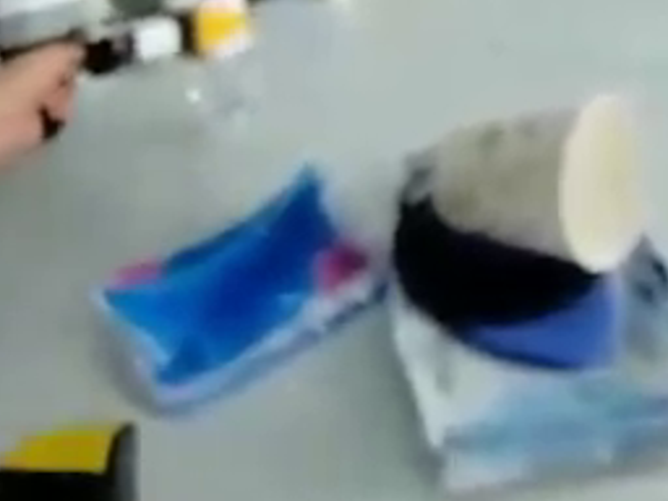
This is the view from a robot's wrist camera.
Input: To put the blue tissue pack located at column 220, row 311 where the paper cup located at column 544, row 181 is, should it go right or left in the photo?
Output: Right.
Input: As seen in the frame, should the paper cup located at column 544, row 181 be carried up or down to reach the blue tissue pack located at column 220, row 311?
Output: Down.
Input: Does the paper cup located at column 544, row 181 have a width smaller than 1 inch? True or false?
Output: False.
